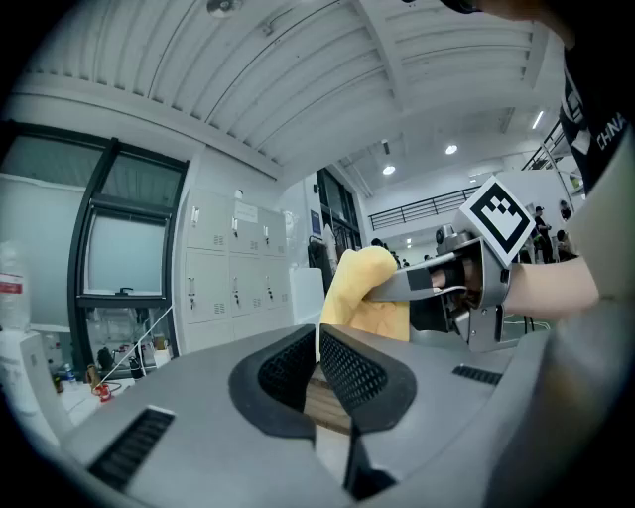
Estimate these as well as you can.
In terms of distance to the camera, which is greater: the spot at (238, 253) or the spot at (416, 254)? The spot at (416, 254), I'd say.
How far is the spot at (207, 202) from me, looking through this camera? Somewhere near 91 cm.
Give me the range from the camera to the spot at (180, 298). 69 cm or so.
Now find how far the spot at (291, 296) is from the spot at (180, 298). Estimated: 94 cm.
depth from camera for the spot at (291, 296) 143 cm or so.
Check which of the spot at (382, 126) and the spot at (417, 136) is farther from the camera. Probably the spot at (417, 136).
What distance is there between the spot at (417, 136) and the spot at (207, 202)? About 658 cm.
